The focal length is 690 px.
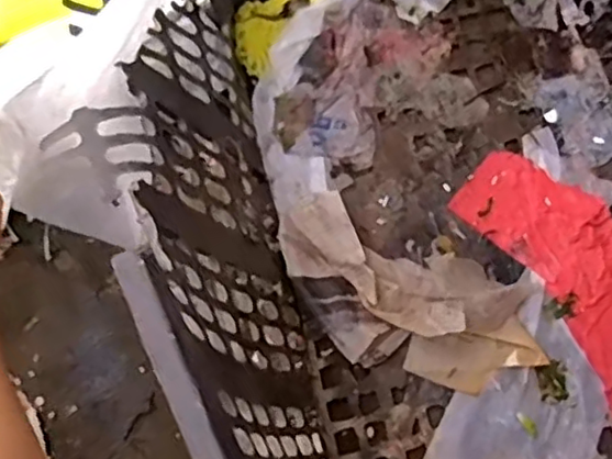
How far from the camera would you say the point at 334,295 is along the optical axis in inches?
25.92

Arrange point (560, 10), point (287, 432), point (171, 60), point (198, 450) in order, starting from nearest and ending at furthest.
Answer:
point (198, 450) → point (287, 432) → point (171, 60) → point (560, 10)

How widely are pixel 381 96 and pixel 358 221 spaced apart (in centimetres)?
14.5

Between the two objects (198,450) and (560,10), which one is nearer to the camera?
(198,450)

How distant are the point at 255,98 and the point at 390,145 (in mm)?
151

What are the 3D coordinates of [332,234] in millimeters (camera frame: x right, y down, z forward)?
(28, 5, 659)

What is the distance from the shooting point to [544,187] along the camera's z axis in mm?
703

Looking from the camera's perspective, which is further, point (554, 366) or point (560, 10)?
point (560, 10)

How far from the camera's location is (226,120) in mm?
674

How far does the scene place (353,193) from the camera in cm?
72.5

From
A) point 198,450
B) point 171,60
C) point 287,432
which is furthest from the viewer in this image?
point 171,60

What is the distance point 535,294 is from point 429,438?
0.178m

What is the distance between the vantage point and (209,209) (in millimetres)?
568

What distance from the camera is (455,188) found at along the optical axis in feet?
2.339

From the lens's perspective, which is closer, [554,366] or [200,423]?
[200,423]

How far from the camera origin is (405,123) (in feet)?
2.435

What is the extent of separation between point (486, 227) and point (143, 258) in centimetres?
42.8

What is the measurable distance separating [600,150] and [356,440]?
0.396 m

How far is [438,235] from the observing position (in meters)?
0.696

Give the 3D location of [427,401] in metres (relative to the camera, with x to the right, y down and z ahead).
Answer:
(0.119, 0.167, 0.648)

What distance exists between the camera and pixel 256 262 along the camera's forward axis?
626 millimetres

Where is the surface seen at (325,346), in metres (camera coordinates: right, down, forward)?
(0.022, 0.116, 0.679)

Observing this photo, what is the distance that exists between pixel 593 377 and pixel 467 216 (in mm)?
207
